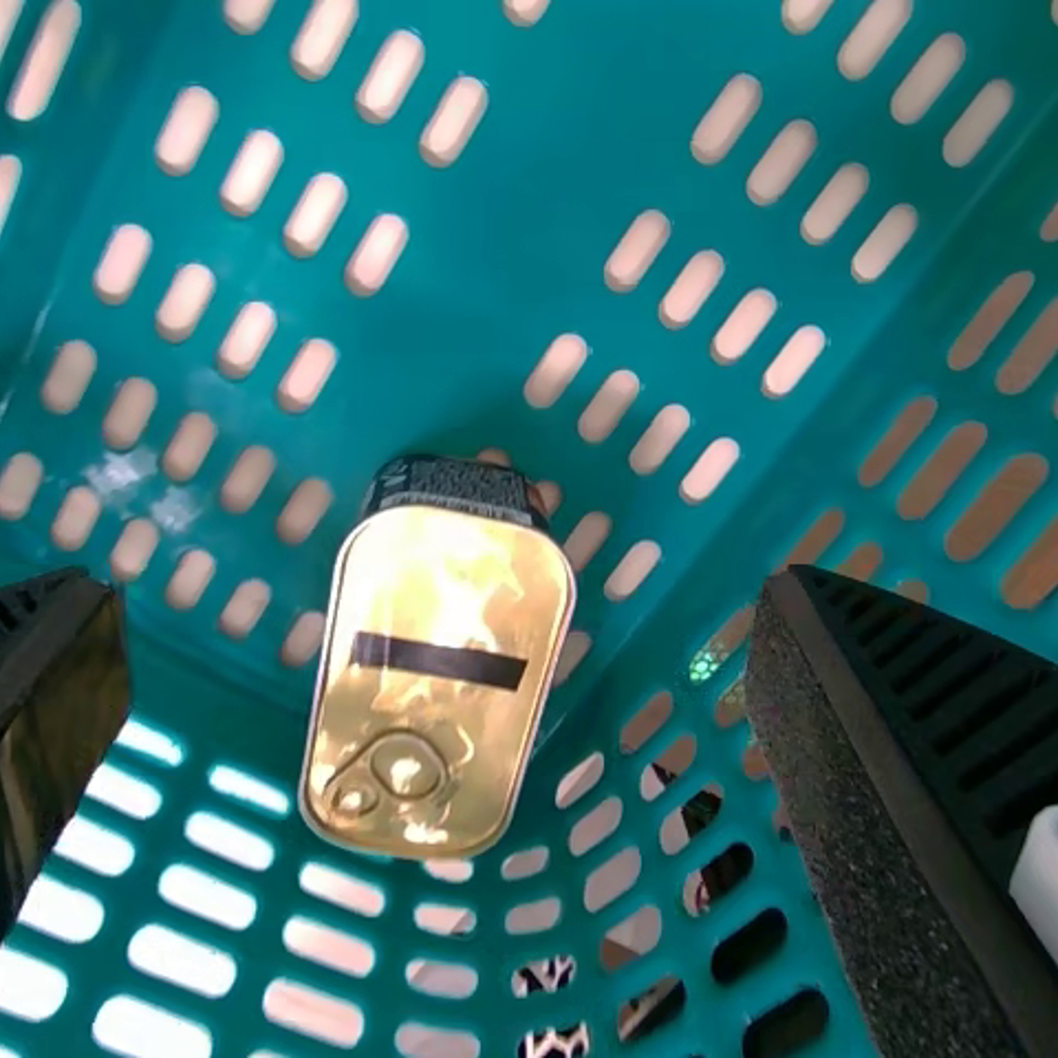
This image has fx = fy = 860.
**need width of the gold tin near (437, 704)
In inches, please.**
about 2.2 in

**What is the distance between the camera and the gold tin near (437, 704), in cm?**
about 21.4 cm

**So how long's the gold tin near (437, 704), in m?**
about 0.107 m

